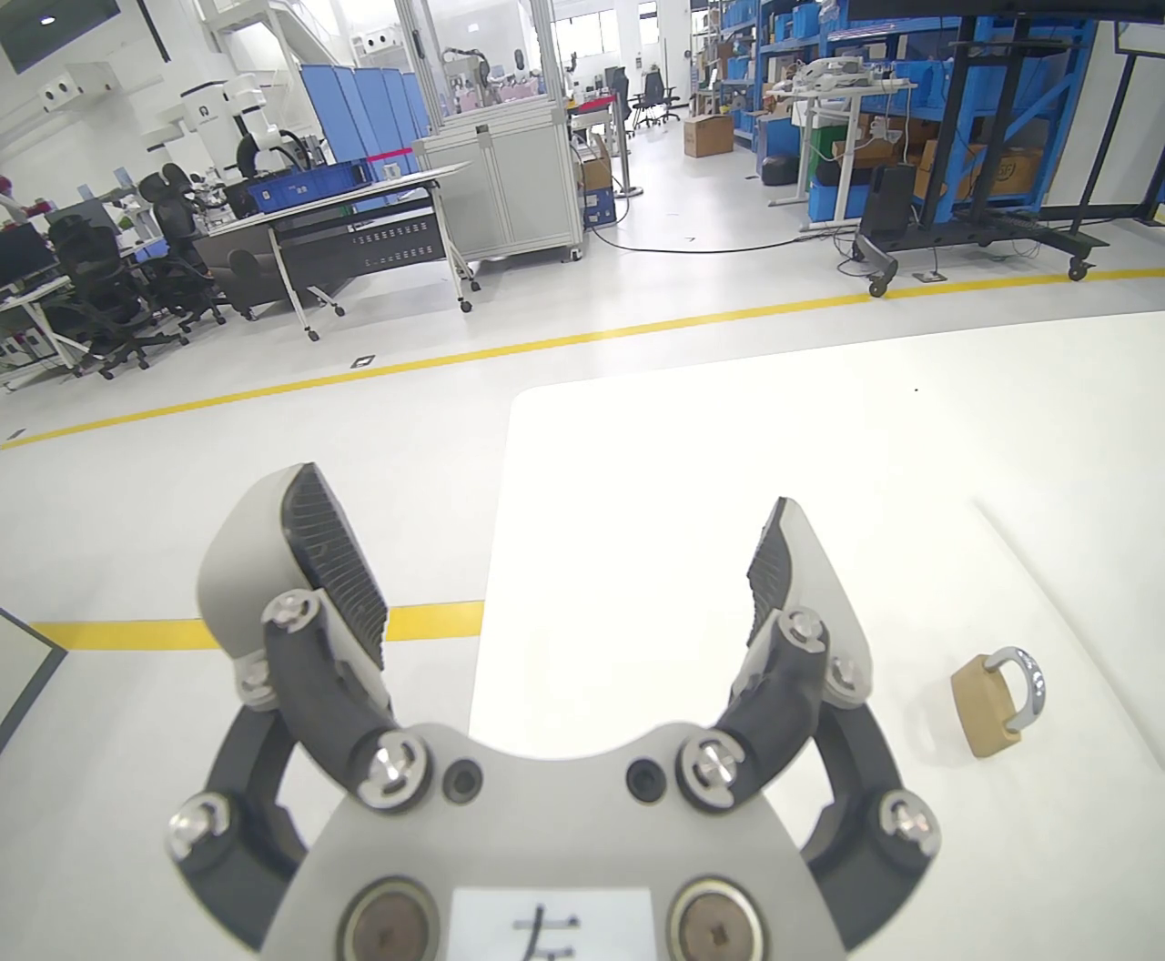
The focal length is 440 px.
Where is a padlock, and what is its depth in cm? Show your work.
Location: (987, 716)
Opposite edges: (984, 654), (1018, 741)
Span in the image = √((1018 - 984)² + (741 - 654)²) = 93 px
Real span ≈ 4.3 cm
Depth = focal length × real span / span in the image = 440 × 4.3 / 93 = 20.3 cm
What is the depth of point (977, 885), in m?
0.176
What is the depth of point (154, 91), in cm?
326.3
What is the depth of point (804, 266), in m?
2.211
